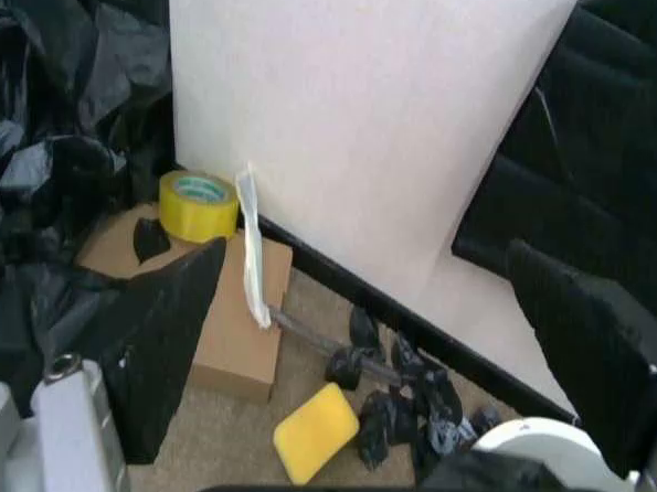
**How far does the spot at (268, 463) lie from the point of view of this shot in cm?**
49.3cm.

**How far does the camera sit from the cardboard box in cm?**
51.6cm.

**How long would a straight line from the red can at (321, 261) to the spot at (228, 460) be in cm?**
There isn't a red can in this view.

**Say the depth of the spot at (233, 419). (in cm)**
50.9cm.

**For this image, determine the depth of the yellow sponge. (in cm)**
50.2cm.

**From the camera, how far is the yellow tape roll in cm?**
53.1cm.

